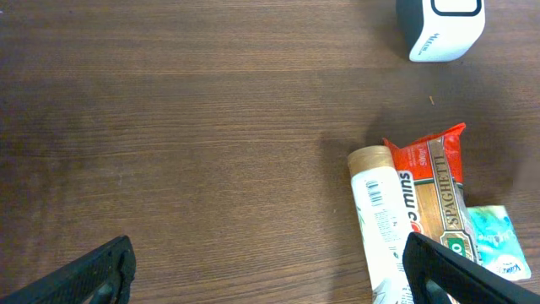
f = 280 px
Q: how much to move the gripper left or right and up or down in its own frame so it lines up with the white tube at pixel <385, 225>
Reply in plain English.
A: The sideways and vertical offset from the gripper's axis to the white tube at pixel <385, 225> is 11.4 cm to the right and 11.2 cm down.
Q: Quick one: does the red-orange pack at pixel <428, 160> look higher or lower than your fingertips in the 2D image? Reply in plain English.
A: In the 2D image, the red-orange pack at pixel <428, 160> appears higher than the fingertips.
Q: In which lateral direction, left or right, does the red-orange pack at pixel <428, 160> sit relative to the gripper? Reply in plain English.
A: I'm going with right.
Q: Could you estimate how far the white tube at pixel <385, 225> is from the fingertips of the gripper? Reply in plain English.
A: That's about 21.4 cm.
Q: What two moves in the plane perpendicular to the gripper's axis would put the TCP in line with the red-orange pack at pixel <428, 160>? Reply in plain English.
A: The sideways and vertical offset from the gripper's axis to the red-orange pack at pixel <428, 160> is 17.0 cm to the right and 6.4 cm down.
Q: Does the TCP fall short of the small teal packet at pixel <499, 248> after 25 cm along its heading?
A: no
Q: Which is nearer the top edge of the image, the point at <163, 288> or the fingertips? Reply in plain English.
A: The fingertips are closer to the top edge than the point at <163, 288>.
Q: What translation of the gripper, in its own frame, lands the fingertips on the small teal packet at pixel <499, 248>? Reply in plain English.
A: Go 24.1 cm to the right, 14.3 cm down and 14.1 cm forward.
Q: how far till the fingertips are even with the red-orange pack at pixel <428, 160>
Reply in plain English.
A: 19.0 cm or so.
